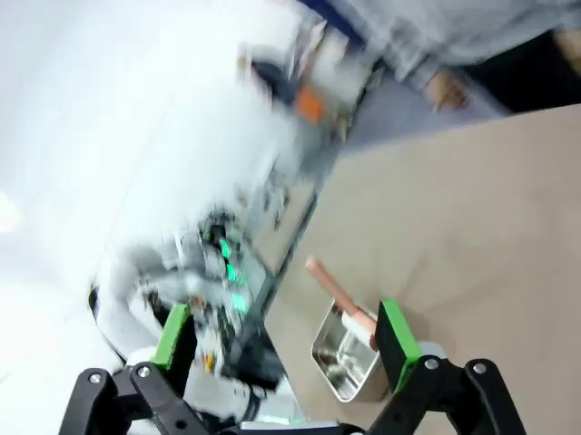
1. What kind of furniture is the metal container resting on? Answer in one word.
Table
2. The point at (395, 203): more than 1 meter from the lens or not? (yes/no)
no
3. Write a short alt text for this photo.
A tilted view from a gripper with green-lined fingers shows a small metal container near the edge of a tabletop, with robotic equipment and a person in the background.
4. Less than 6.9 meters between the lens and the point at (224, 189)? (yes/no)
yes
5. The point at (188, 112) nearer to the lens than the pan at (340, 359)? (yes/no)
no
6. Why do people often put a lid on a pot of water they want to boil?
To trap heat so it boils faster
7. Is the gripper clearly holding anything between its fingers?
No, its fingers are spread wide apart and nothing is clearly gripped between them.
